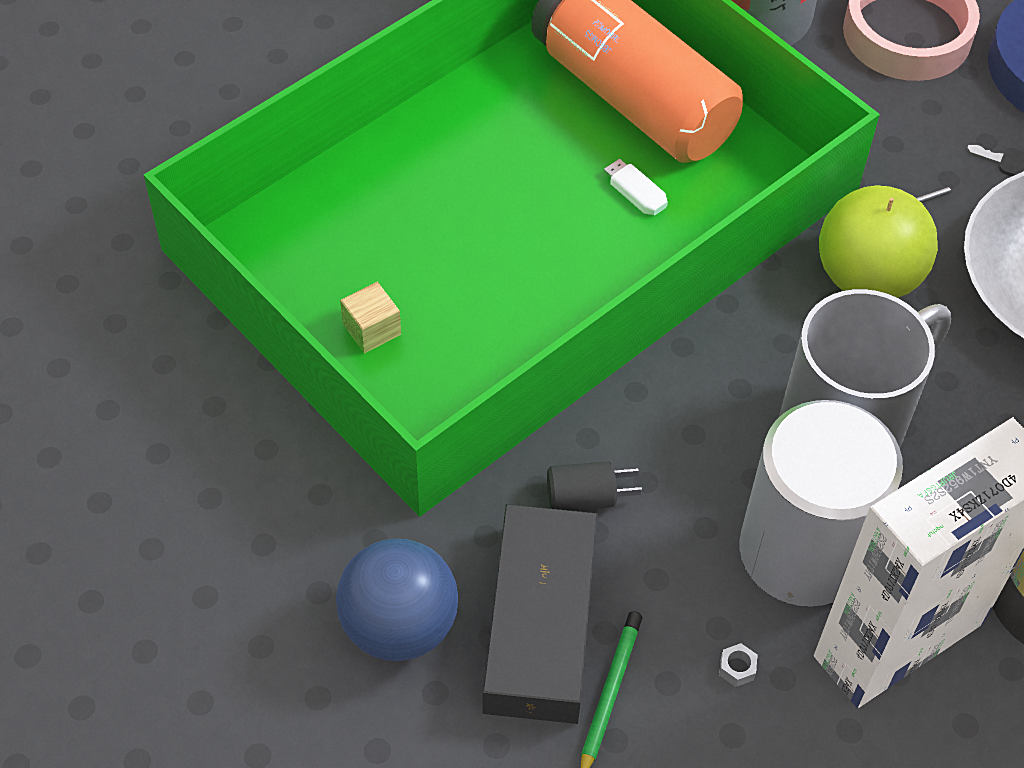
**Question:** Estimate, in the real 3D scene, the distance from the mug at <867, 355> to the charger at <587, 485>.
**Answer:** 19.1 cm

**Question:** Estimate, in the real 3D scene, the distance from the box at <927, 566> to the can at <815, 498>.
**Answer:** 9.5 cm

**Question:** Estimate, in the real 3D scene, the distance from the spot at <865, 78> to the spot at <536, 201>.
**Answer:** 25.8 cm

**Question:** Estimate, in the real 3D scene, the distance from the spot at <854, 272> to the spot at <305, 25>.
**Answer:** 43.5 cm

**Question:** Estimate, in the real 3D scene, the distance from the spot at <877, 575> to the spot at <312, 582>.
**Answer:** 32.5 cm

**Question:** Range to the charger at <587, 485>?
**Answer:** 102.2 cm

